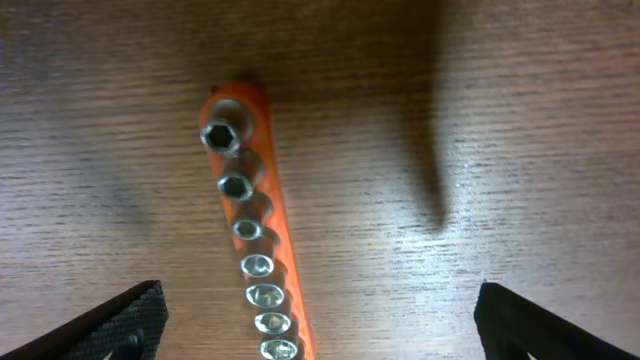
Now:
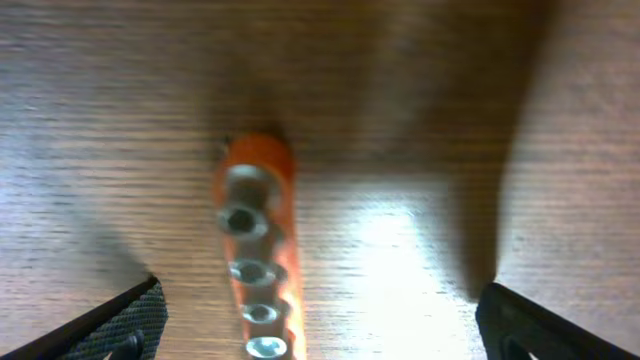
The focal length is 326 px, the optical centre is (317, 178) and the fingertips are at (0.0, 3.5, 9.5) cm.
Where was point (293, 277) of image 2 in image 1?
[278, 209]
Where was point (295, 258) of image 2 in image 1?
[278, 191]
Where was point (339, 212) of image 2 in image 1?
[313, 149]
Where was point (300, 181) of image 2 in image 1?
[275, 122]
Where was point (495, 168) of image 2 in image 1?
[425, 99]
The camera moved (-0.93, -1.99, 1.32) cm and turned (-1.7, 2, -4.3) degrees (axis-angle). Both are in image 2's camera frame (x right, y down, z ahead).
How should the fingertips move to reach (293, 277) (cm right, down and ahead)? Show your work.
Same point in image 1: (278, 209)
Lens distortion: small
Without the rotation = (278, 209) rotated by (1.7, -2, 4.3) degrees = (265, 196)
Disparity in y = 196 - 277 = -81 px
Pixels from centre = 196 - 178 = 18 px
Depth = (focal length × move down - pixels from centre × move ahead) / disparity = (326 × (-1.99) - 18 × 1.32) / (-81) = (-648.74 - 23.76) / (-81) = -672.5 / (-81) = 8.3 cm
Right of the camera = (x - centre x) × depth / focal length = (293 - 317) × 8.3 / 326 = -0.6 cm
Down from the camera = (y - centre y) × depth / focal length = (277 - 178) × 8.3 / 326 = 2.5 cm
From the fingertips = (right, down, depth) - fingertips = (-0.6, 2.5, 8.3) - (0.0, 3.5, 9.5) = (-0.6, -1.0, -1.2) cm
Is that point where the fingertips would close? maybe
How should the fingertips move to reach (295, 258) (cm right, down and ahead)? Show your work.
Same point in image 1: (278, 191)
Lens distortion: small
Without the rotation = (278, 191) rotated by (1.7, -2, 4.3) degrees = (266, 178)
Disparity in y = 178 - 258 = -80 px
Pixels from centre = 178 - 178 = 0 px
Depth = (focal length × move down - pixels from centre × move ahead) / disparity = (326 × (-1.99) - 0 × 1.32) / (-80) = (-648.74 - 0) / (-80) = -648.74 / (-80) = 8.1 cm
Right of the camera = (x - centre x) × depth / focal length = (295 - 317) × 8.1 / 326 = -0.5 cm
Down from the camera = (y - centre y) × depth / focal length = (258 - 178) × 8.1 / 326 = 2.0 cm
From the fingertips = (right, down, depth) - fingertips = (-0.5, 2.0, 8.1) - (0.0, 3.5, 9.5) = (-0.5, -1.5, -1.4) cm
Is that point where the fingertips would close? no
